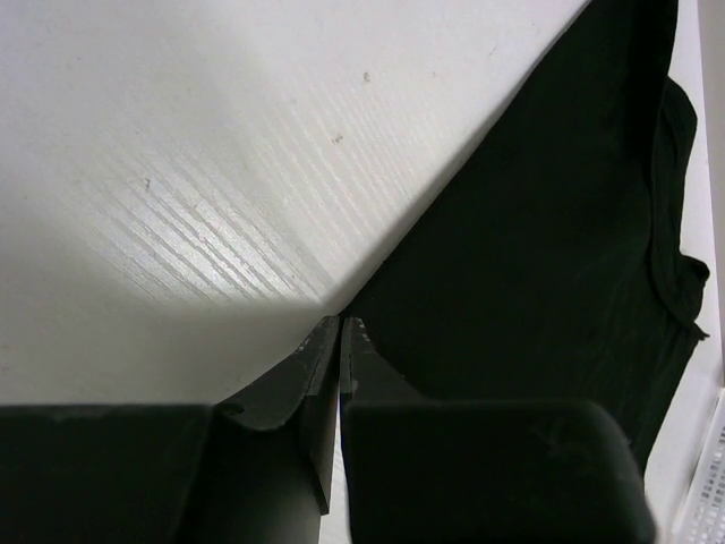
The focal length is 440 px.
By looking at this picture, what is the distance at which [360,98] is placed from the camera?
0.494 ft

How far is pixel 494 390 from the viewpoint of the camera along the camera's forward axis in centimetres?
23.2

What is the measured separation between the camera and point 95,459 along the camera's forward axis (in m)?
0.03

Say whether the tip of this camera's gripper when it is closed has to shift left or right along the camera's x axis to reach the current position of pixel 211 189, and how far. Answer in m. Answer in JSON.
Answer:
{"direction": "left", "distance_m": 0.035}

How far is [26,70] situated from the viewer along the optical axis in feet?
0.30

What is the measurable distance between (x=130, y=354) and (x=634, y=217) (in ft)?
1.10

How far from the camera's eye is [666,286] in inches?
15.40

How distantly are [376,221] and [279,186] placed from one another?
0.04 meters

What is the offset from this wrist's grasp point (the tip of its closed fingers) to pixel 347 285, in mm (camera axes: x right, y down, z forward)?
(2, -14, 9)

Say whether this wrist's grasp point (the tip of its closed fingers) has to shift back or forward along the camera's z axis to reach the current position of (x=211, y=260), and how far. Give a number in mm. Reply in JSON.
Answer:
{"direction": "back", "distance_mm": 25}

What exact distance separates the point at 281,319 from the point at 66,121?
0.08 meters

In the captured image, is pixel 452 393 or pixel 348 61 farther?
pixel 452 393

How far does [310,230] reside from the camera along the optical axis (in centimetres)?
14.5

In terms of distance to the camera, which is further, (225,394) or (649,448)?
(649,448)

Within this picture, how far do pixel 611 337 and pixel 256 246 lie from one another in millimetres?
297

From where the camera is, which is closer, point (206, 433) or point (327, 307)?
point (206, 433)

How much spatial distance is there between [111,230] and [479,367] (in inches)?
6.91

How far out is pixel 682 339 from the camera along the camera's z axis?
45.8 centimetres

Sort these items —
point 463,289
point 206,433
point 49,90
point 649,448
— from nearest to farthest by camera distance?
point 206,433 → point 49,90 → point 463,289 → point 649,448

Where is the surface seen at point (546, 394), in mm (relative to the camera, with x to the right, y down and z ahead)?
(119, 72, 272)

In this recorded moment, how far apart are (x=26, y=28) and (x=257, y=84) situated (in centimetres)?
5.4

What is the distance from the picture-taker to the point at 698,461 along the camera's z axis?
0.63 meters

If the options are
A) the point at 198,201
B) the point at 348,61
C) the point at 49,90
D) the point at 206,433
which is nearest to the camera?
the point at 206,433

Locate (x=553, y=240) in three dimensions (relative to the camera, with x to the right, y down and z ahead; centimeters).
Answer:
(11.3, -2.1, 24.9)

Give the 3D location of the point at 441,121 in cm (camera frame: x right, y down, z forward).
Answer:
(3.5, -6.3, 17.8)

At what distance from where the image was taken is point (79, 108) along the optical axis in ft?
0.33

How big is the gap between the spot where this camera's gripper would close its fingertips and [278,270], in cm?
2.9
